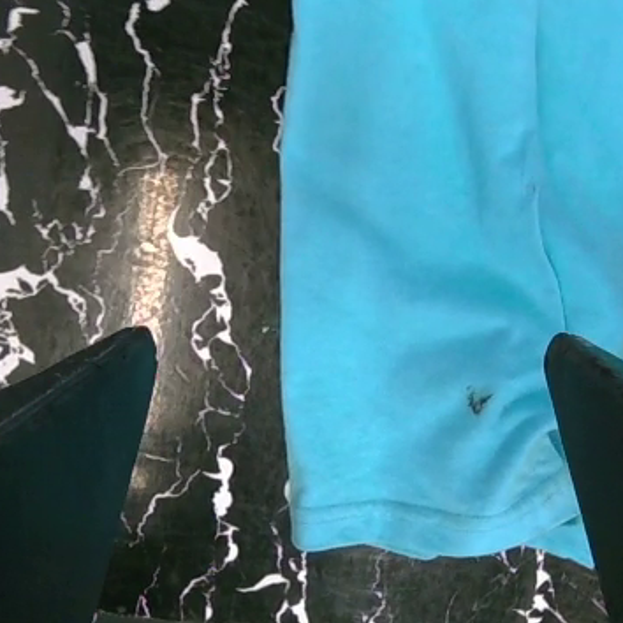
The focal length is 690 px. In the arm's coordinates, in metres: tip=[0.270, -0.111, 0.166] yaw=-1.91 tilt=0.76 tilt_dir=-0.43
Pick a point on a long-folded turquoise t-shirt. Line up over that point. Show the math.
Long-folded turquoise t-shirt: pixel (520, 6)
Spot straight below the gripper: (325, 273)
Gap right in the picture ≈ 0.077 m
Gap up in the picture ≈ 0.111 m
Picture right, in the arm's axes = (cos(yaw), sin(yaw)) = (cos(-1.91), sin(-1.91)) = (-0.333, -0.943)
Picture up, in the arm's axes = (-sin(yaw), cos(yaw)) = (0.943, -0.333)
Move = gap right * picture right + gap up * picture up = 0.077 * (-0.333, -0.943) + 0.111 * (0.943, -0.333) = (0.079, -0.110) m
New position = tip + move = (0.270, -0.111) + (0.079, -0.110) = (0.349, -0.221) m
Length of the move = sqrt(0.079^2 + (-0.110)^2) = 0.135 m
Lined up to begin with (within 0.02 m)? 0.135 >= 0.02, so no
